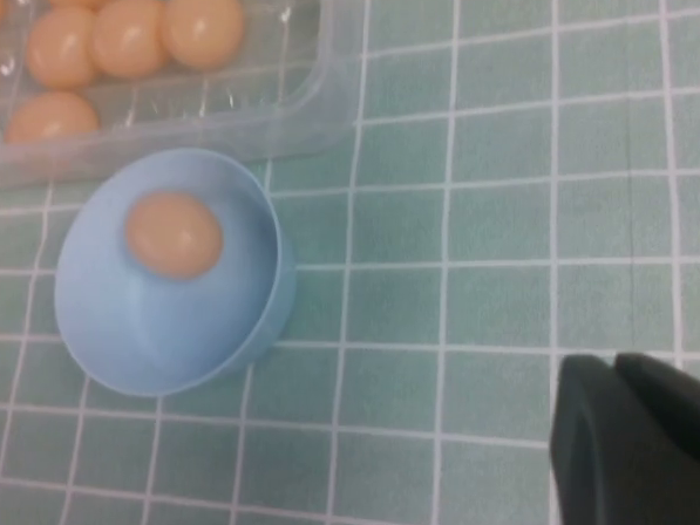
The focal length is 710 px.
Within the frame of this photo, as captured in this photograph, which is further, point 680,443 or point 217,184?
point 217,184

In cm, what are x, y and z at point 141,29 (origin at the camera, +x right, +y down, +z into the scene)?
(-11.3, -12.6, 38.6)

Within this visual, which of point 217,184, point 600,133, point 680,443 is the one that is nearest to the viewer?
point 680,443

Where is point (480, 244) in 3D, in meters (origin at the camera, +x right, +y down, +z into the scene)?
(0.060, -0.008, 0.328)

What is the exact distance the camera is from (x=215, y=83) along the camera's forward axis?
0.41 metres

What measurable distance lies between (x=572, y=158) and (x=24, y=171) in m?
0.29

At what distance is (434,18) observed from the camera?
37.0 centimetres

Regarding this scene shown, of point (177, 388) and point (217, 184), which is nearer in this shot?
point (177, 388)

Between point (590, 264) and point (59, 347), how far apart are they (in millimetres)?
282

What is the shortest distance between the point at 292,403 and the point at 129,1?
239 mm

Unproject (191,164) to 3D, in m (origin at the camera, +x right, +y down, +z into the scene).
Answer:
(-0.078, -0.048, 0.347)

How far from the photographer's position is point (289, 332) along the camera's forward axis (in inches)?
13.71

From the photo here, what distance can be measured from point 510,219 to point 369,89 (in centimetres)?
10.5

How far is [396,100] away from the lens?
364mm

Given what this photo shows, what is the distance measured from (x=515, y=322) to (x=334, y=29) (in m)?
0.16

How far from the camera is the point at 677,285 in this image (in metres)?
0.29

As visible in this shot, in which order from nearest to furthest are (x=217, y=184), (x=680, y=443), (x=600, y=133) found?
(x=680, y=443) < (x=600, y=133) < (x=217, y=184)

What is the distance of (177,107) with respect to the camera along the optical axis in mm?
410

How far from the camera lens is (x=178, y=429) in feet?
1.16

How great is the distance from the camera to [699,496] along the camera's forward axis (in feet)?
0.24

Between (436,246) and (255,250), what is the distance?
95mm

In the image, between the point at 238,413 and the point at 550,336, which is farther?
the point at 238,413

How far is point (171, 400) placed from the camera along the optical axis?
0.36m
